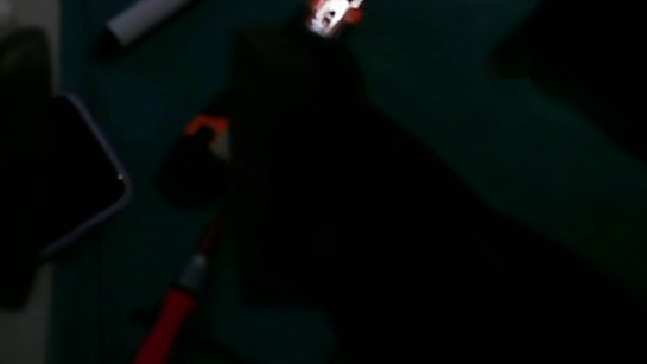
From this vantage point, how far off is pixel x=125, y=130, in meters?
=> ~0.341 m.
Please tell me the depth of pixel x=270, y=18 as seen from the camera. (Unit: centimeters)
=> ~37.4 cm.
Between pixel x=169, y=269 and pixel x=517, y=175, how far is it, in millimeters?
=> ~199 mm.
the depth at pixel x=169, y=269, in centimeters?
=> ~33.4 cm.
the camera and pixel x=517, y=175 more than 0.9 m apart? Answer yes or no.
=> No.
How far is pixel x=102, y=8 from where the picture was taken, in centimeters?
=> ~34.8 cm.
